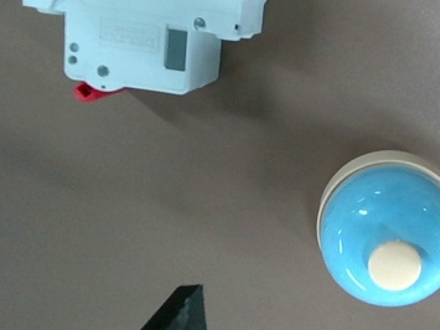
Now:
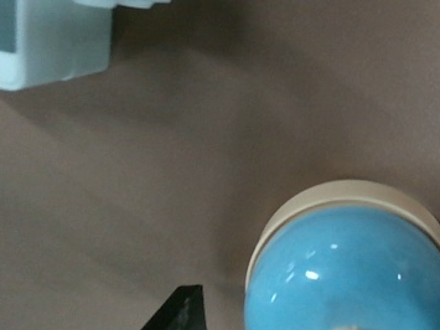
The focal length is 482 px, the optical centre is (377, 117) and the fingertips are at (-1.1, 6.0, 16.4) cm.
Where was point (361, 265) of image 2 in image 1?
[400, 201]
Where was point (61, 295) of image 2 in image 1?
[186, 235]
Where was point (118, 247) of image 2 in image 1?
[226, 201]
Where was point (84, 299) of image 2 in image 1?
[203, 236]
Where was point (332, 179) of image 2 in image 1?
[375, 150]
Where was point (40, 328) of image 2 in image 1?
[170, 258]
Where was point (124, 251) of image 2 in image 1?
[230, 203]
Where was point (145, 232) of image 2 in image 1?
[245, 190]
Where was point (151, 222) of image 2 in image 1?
[249, 183]
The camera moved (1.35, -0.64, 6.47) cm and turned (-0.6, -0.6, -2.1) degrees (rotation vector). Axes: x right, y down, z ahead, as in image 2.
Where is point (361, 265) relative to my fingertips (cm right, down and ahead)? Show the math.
Same point in image 1: (400, 201)
Lens distortion: small
Without the rotation = (400, 201) rotated by (0.6, 0.6, 2.1) degrees = (402, 197)
Shift in y = 197 - 265 = -68 px
Pixels from centre = 197 - 117 = 80 px
Depth = (focal length * move down - pixels from centre * move ahead) / shift = (482 * (-0.64) - 80 * 6.47) / (-68) = (-308.48 - 517.6) / (-68) = -826.08 / (-68) = 12.1 cm
Right of the camera = (x - centre x) * depth / focal length = (361 - 377) * 12.1 / 482 = -0.4 cm
Down from the camera = (y - centre y) * depth / focal length = (265 - 117) * 12.1 / 482 = 3.7 cm
From the fingertips = (right, down, depth) - fingertips = (-0.4, 3.7, 12.1) - (-1.1, 6.0, 16.4) = (0.7, -2.3, -4.3) cm
Between the fingers? no
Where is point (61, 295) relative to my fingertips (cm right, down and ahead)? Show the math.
Same point in image 1: (186, 235)
Lens distortion: small
Without the rotation = (186, 235) rotated by (0.6, 0.6, 2.1) degrees = (188, 222)
Shift in x = 188 - 61 = 127 px
Pixels from centre = 188 - 377 = -189 px
Depth = (focal length * move right - pixels from centre * move ahead) / shift = (482 * 1.35 - (-189) * 6.47) / 127 = (650.7 - (-1222.83)) / 127 = 1873.53 / 127 = 14.8 cm
Right of the camera ~ -9.9 cm
Down from the camera ~ 5.5 cm
From the fingertips = (right, down, depth) - fingertips = (-9.9, 5.5, 14.8) - (-1.1, 6.0, 16.4) = (-8.8, -0.5, -1.6) cm
Between the fingers? no
